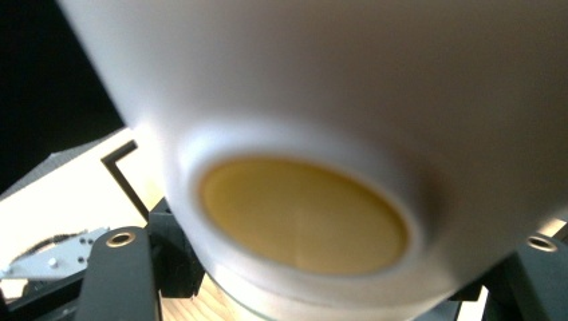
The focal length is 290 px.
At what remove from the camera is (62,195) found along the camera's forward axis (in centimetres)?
42.4

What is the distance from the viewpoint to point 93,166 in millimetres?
474

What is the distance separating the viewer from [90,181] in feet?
1.477

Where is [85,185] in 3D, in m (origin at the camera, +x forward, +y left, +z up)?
(0.443, 0.304, -0.038)

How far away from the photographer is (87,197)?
0.426 meters

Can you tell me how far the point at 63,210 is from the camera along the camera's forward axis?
1.335ft

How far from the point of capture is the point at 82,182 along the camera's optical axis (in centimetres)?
44.6

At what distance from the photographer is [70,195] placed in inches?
16.74

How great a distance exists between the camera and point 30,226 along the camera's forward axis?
0.382 m

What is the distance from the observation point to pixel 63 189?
17.09 inches
